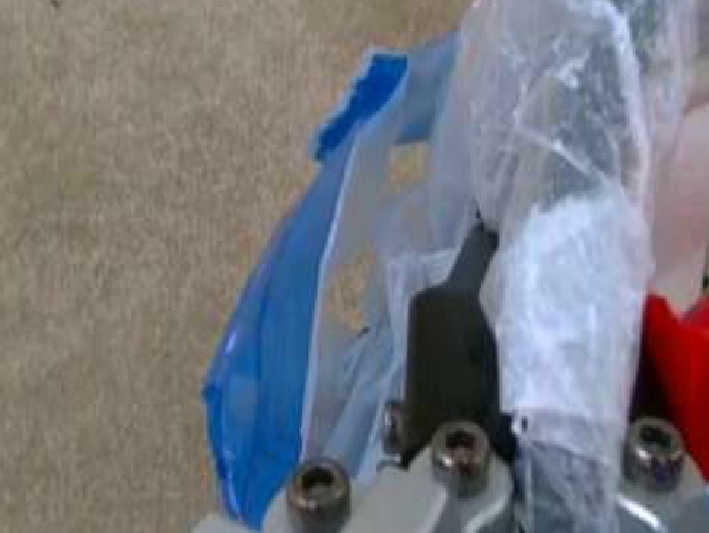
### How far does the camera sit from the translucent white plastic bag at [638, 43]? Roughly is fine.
approx. 11 centimeters

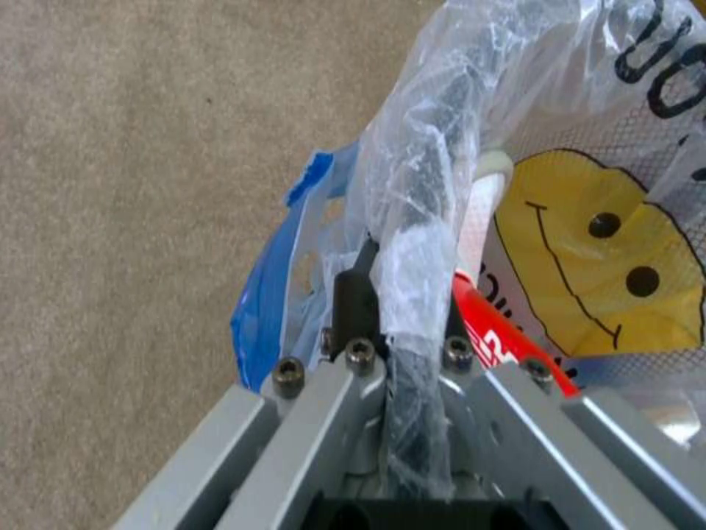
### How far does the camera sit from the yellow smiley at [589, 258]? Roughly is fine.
approx. 21 centimeters

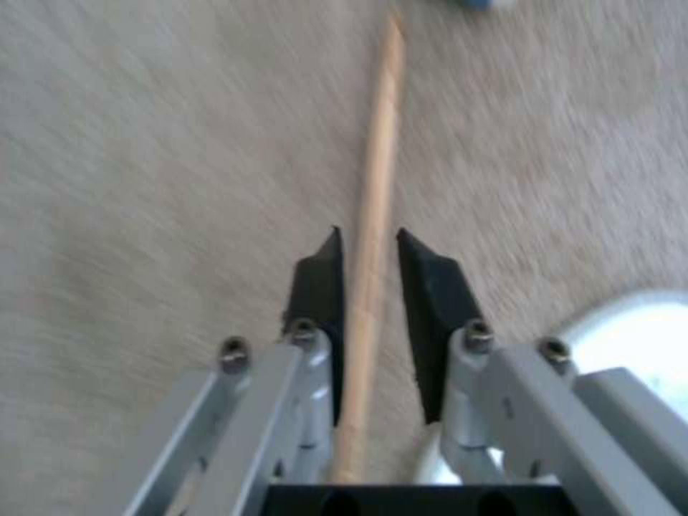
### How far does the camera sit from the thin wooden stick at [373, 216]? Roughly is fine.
approx. 21 centimeters

